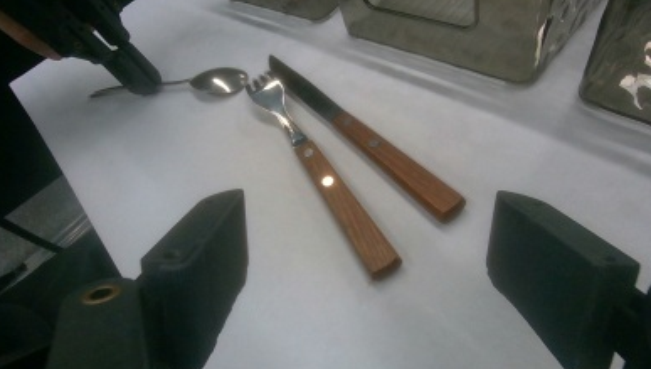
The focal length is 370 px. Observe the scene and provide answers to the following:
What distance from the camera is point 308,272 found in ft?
0.615

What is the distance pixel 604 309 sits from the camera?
0.064m

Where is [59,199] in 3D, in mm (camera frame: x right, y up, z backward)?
(-942, -54, -1310)

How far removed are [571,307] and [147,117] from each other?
328 mm

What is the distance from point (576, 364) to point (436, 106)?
0.578 feet

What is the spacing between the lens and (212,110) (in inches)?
11.50

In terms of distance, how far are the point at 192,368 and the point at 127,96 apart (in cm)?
34.0

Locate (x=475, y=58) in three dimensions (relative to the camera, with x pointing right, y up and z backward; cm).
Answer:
(9.0, 7.6, -21.7)

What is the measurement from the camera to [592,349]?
0.219 feet

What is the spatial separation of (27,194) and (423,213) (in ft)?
4.917

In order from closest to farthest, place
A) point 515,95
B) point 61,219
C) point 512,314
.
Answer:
point 512,314
point 515,95
point 61,219

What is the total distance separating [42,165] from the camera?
1239mm

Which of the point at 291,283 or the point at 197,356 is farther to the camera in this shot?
the point at 291,283

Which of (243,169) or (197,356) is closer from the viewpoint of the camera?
(197,356)

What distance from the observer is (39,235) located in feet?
4.093

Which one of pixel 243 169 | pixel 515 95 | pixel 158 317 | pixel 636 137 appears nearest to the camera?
pixel 158 317

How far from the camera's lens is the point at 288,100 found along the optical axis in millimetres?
270

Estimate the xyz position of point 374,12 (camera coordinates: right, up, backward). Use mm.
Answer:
(34, 118, -250)

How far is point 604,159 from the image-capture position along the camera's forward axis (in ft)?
0.563

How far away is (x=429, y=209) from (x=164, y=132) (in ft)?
0.727

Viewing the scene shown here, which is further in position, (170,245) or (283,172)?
(283,172)

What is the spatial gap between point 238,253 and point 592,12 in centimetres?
26.3

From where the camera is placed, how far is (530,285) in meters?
0.081
